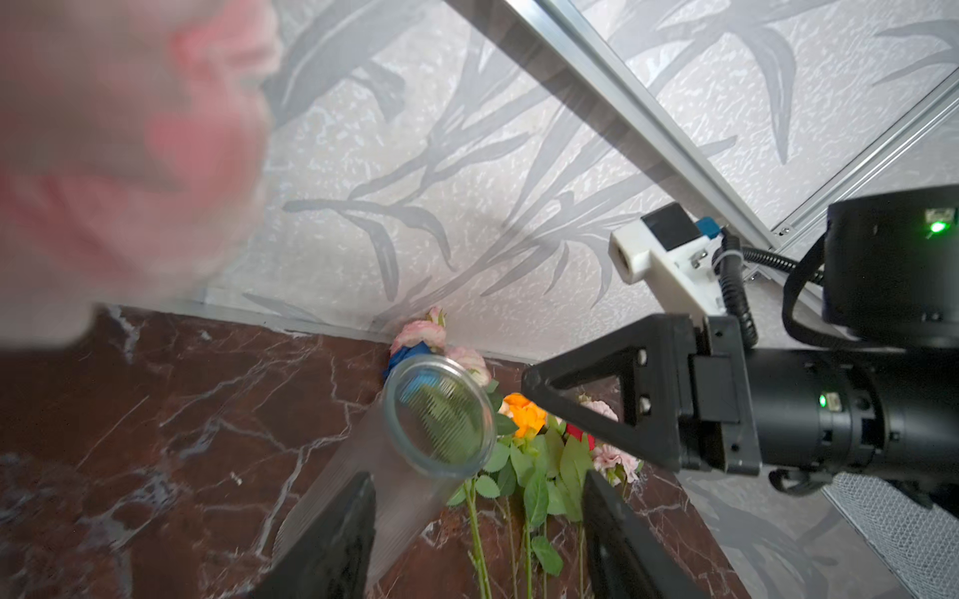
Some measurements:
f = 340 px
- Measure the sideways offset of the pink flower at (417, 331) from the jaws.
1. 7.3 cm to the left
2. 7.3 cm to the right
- 1
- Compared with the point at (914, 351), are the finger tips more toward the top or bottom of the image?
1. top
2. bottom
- 2
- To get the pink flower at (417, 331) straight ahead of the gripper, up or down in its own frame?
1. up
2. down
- 2
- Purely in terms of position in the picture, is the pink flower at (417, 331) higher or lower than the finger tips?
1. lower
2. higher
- 2
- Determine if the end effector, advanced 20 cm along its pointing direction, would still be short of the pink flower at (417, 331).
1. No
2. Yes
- 2
